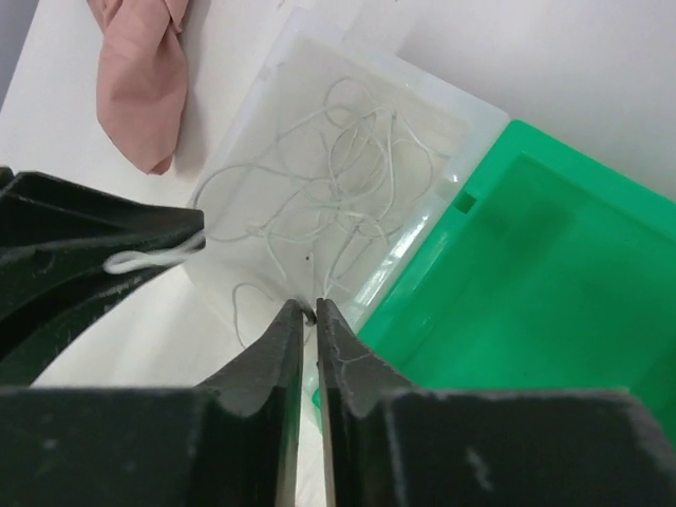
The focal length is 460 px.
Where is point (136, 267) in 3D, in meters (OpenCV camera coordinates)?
(-0.084, 0.006, 0.186)

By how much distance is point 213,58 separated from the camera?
1.152 feet

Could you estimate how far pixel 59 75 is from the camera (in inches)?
17.87

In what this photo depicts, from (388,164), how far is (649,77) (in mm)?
131

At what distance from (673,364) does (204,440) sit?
0.233m

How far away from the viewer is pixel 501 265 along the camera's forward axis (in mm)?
240

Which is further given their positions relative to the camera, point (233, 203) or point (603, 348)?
point (233, 203)

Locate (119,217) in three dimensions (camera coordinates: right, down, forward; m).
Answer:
(-0.098, -0.016, 0.200)

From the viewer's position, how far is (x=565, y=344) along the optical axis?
22.6cm

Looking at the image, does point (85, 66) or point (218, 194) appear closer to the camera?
point (218, 194)

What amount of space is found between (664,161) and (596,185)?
86 millimetres

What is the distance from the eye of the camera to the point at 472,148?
17.8 cm

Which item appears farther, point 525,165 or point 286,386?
point 525,165

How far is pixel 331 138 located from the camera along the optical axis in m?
0.295

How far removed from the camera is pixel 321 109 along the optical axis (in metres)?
0.272

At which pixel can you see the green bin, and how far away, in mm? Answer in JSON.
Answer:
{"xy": [596, 296], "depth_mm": 221}

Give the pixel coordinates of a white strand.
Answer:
(147, 257)

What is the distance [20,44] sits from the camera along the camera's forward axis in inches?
20.69

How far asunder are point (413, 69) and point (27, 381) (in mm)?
190
